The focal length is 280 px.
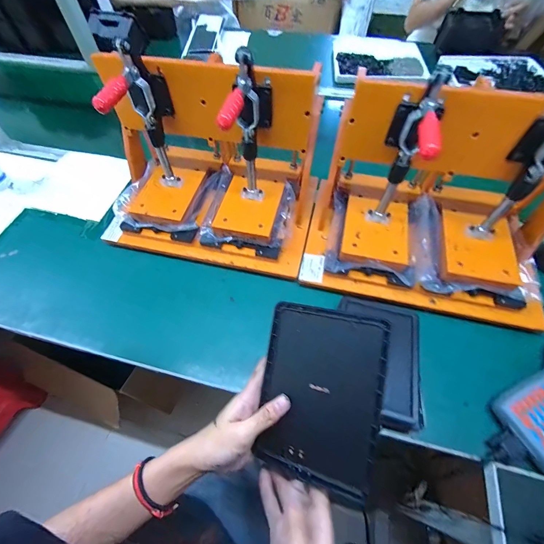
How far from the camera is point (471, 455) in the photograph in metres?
0.357

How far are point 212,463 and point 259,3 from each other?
2.514 metres

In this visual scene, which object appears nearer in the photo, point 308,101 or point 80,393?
point 308,101

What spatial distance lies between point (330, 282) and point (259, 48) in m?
1.080

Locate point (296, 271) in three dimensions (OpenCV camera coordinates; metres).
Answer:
(0.042, -0.002, 0.486)

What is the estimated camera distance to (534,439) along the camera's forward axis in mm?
347

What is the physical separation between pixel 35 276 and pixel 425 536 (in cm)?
126.6

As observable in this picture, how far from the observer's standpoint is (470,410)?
1.249 feet

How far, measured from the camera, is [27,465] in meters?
1.019

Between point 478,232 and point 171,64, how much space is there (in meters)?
0.540

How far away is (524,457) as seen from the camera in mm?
347

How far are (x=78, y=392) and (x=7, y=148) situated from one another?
944 millimetres

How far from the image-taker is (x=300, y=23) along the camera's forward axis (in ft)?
6.415

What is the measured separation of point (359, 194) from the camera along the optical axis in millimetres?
522

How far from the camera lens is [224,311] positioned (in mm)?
502

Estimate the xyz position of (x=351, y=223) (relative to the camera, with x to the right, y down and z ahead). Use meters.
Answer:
(0.135, -0.082, 0.484)

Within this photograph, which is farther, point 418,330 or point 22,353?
point 22,353

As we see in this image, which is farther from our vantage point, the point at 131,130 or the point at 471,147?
the point at 131,130

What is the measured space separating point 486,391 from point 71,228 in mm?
771

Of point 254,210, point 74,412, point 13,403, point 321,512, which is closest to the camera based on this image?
point 321,512

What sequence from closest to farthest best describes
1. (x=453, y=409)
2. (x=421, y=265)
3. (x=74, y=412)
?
1. (x=453, y=409)
2. (x=421, y=265)
3. (x=74, y=412)

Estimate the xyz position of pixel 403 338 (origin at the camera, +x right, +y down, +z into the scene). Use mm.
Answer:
(194, 99, 417)

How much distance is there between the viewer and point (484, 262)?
0.437 m
